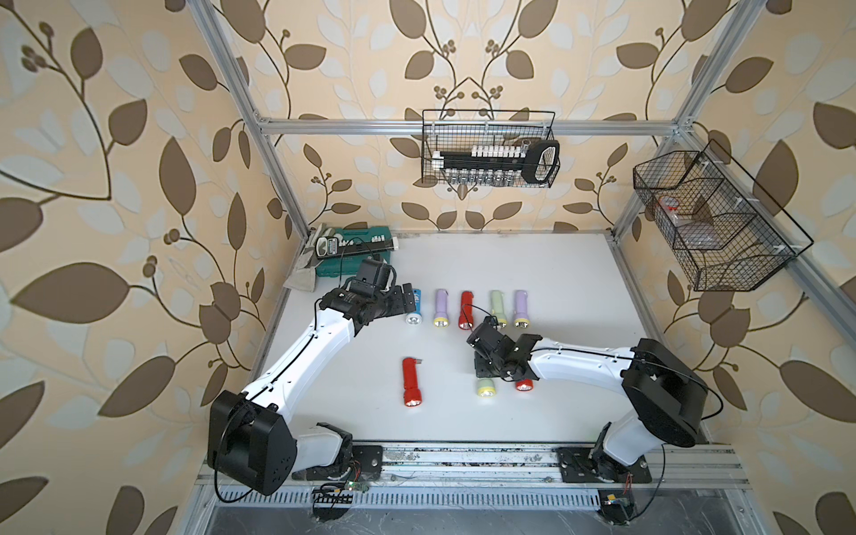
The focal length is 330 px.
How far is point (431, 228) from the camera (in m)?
1.256
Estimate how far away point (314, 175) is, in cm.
108.0
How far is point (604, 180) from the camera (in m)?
1.086
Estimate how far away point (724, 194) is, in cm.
75.9
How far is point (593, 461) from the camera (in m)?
0.735
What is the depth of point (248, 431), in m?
0.450
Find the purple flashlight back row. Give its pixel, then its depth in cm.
(441, 320), 96.8 cm
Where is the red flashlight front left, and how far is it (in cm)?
(413, 396), 82.4 cm
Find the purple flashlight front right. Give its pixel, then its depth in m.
(521, 320), 0.961 m
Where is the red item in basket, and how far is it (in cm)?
(670, 205), 81.6 cm
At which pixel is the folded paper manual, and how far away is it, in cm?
(303, 278), 109.3 cm
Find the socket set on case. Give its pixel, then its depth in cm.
(324, 247), 109.6 cm
